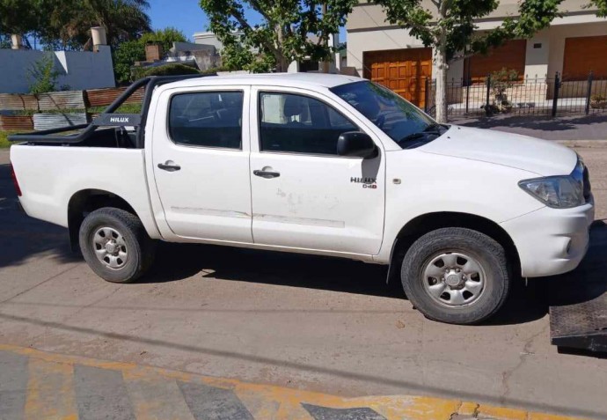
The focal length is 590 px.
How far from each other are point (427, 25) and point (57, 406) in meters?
14.3

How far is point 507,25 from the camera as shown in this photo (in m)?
13.9

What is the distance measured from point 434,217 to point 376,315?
1004 mm

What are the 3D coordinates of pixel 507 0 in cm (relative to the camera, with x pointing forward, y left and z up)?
(1967, -676, 695)

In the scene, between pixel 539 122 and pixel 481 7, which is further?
pixel 539 122

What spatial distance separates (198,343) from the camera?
469 centimetres

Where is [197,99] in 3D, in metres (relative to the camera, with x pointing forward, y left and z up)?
(5.37, 0.96, 1.00)

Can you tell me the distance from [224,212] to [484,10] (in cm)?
1095

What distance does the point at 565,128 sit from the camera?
15508 millimetres

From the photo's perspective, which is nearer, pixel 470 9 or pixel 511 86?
pixel 470 9

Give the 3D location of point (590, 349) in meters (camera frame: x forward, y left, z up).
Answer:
(4.02, -1.95, -0.94)

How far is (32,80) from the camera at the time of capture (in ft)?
92.3

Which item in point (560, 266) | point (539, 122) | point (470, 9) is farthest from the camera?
point (539, 122)

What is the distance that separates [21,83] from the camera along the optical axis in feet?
93.5

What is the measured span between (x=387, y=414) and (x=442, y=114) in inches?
493

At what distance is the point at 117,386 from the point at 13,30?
46.6 metres

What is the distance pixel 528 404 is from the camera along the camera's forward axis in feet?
11.9

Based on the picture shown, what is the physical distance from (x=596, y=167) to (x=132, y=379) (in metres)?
9.30

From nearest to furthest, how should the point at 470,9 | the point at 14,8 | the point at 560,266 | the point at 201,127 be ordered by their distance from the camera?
the point at 560,266, the point at 201,127, the point at 470,9, the point at 14,8

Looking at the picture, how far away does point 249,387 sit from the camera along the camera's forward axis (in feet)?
13.0

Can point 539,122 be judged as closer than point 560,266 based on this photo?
No

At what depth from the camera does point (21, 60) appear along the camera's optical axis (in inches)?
1127

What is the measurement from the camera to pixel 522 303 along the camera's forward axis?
5.05 meters
